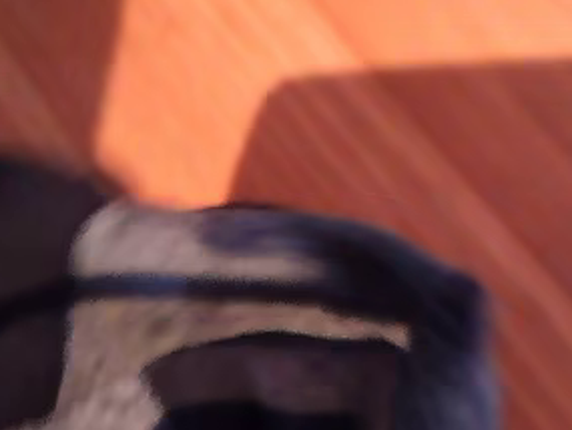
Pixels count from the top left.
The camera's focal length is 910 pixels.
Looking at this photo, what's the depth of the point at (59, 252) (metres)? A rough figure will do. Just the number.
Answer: 0.16
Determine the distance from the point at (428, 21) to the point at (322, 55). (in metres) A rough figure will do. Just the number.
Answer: 0.02
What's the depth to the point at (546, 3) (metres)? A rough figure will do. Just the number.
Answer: 0.14
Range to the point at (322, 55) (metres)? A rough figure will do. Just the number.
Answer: 0.16
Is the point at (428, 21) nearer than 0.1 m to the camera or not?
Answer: no
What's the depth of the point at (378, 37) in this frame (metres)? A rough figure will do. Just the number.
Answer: 0.15
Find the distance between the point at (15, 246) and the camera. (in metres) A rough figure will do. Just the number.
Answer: 0.17
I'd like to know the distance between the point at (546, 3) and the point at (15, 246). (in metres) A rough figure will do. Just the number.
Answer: 0.10
